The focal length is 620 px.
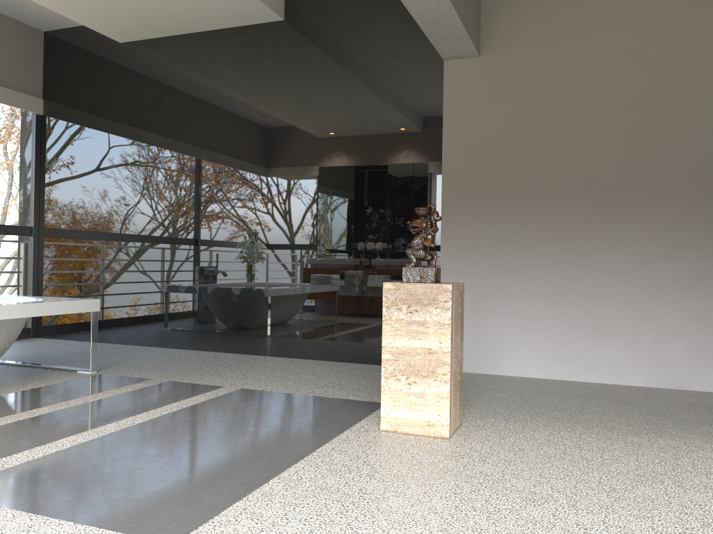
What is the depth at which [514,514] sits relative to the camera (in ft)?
6.36

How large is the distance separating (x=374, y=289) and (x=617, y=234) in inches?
69.9

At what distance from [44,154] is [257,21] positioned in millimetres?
2576

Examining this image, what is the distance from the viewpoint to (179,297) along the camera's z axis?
5433 mm

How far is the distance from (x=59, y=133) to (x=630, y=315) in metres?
5.28

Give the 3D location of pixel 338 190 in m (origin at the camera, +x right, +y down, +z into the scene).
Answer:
(-0.14, -0.56, 4.90)

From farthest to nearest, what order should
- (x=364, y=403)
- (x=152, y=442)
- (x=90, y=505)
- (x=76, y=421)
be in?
(x=364, y=403), (x=76, y=421), (x=152, y=442), (x=90, y=505)

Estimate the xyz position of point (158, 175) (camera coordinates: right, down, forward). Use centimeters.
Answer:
(-177, -76, 553)

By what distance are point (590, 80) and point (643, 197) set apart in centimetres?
88

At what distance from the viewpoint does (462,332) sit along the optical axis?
302cm

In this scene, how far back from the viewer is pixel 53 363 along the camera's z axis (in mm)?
4581

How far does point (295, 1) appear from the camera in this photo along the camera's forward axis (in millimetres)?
5057

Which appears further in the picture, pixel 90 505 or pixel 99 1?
pixel 99 1

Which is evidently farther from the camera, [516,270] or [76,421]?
[516,270]

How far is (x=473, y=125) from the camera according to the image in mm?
4525

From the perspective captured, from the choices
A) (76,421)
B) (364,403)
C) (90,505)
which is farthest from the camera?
(364,403)

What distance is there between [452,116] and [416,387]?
2.45 meters

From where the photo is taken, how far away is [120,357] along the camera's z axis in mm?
4898

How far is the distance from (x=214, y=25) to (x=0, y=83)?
210cm

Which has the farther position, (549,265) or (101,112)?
(101,112)

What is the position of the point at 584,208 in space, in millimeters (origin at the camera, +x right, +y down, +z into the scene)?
(1568, -357, 4245)

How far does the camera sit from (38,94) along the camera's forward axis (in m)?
6.00

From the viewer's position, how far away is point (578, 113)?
4264 mm
